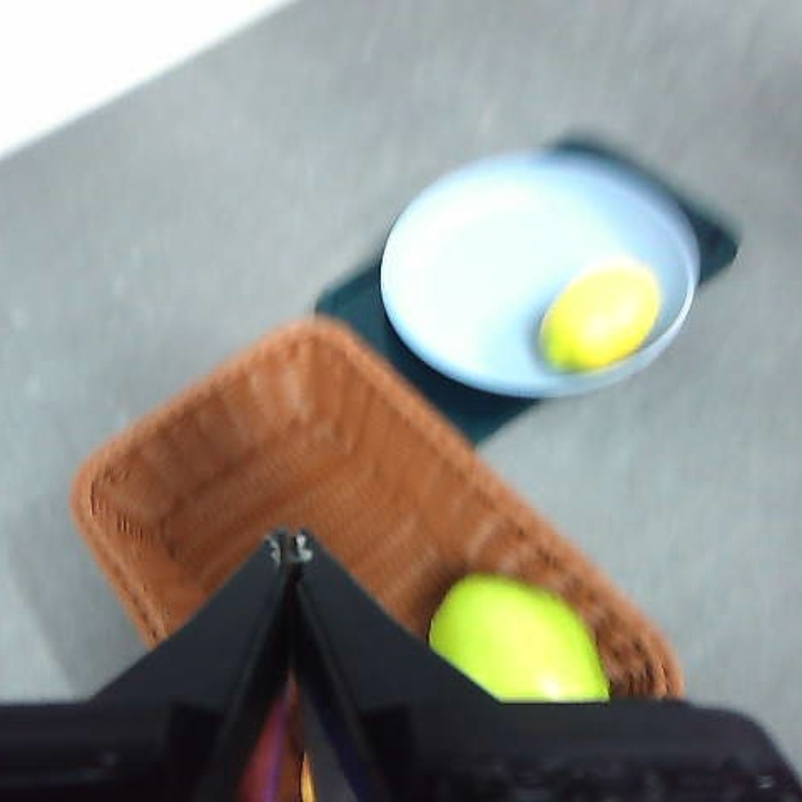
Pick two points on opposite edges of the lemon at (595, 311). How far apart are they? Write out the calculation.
Physical size ≈ 5.7 cm
Edges: (575, 279), (624, 358)
Apparent size = √((624 − 575)² + (358 − 279)²) = 93 px
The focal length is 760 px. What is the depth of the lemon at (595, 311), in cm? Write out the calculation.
Depth = focal length × physical size / apparent size = 760 × 5.7 / 93 = 46.6 cm
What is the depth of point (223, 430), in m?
0.485
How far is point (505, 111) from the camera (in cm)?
65.4
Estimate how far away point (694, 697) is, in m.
0.391
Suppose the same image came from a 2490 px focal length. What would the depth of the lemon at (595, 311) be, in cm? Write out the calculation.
Depth = focal length × physical size / apparent size = 2490 × 5.7 / 93 = 152.6 cm
